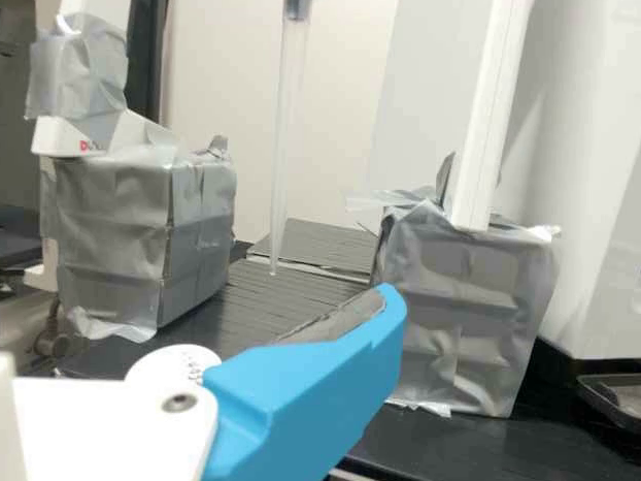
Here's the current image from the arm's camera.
| closer one (the point at x=567, y=157, the point at x=228, y=158) | the point at x=567, y=157 |
| the point at x=163, y=119 depth | 120.2 cm |
| range to the point at x=444, y=146 | 37.3 cm |
| distance from the point at x=384, y=32 to the point at x=567, y=157 | 85.2 cm |
| the point at x=614, y=371 z-depth | 29.1 cm |
